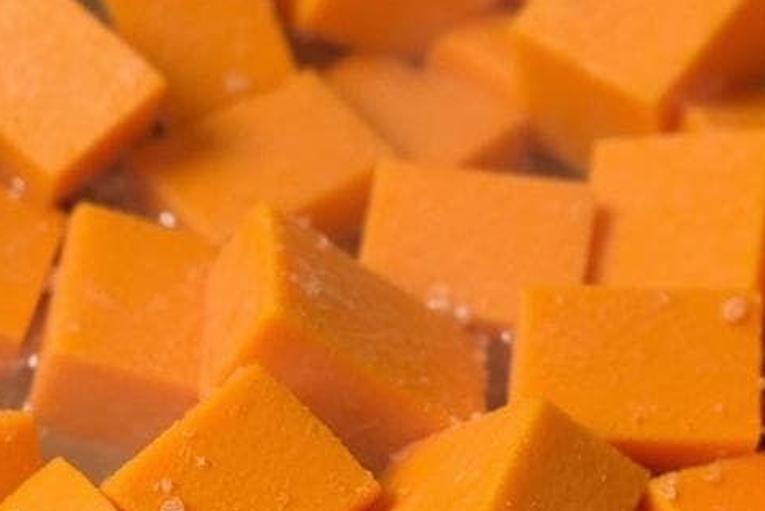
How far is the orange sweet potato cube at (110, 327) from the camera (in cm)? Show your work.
Edge pixels: (143, 218), (93, 446)
Physical span: about 3.2 cm
Span in pixels = sqrt((143 - 93)^2 + (446 - 218)^2) = 233 px
Focal length: about 4820 px
Distance from the camera = focal length * physical span / span in pixels = 4820 * 3.2 / 233 = 66.2 cm
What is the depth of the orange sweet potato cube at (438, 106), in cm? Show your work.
Edge pixels: (326, 81), (525, 127)
Physical span: about 2.9 cm
Span in pixels = sqrt((525 - 326)^2 + (127 - 81)^2) = 204 px
Distance from the camera = focal length * physical span / span in pixels = 4820 * 2.9 / 204 = 68.5 cm
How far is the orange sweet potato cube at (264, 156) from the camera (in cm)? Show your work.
Edge pixels: (145, 155), (385, 155)
Physical span: about 3.4 cm
Span in pixels = 385 - 145 = 240 px
Distance from the camera = focal length * physical span / span in pixels = 4820 * 3.4 / 240 = 68.3 cm
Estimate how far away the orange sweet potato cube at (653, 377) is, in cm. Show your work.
Edge pixels: (510, 377), (764, 377)
Physical span: about 3.4 cm
Span in pixels = 764 - 510 = 254 px
Distance from the camera = focal length * physical span / span in pixels = 4820 * 3.4 / 254 = 64.5 cm
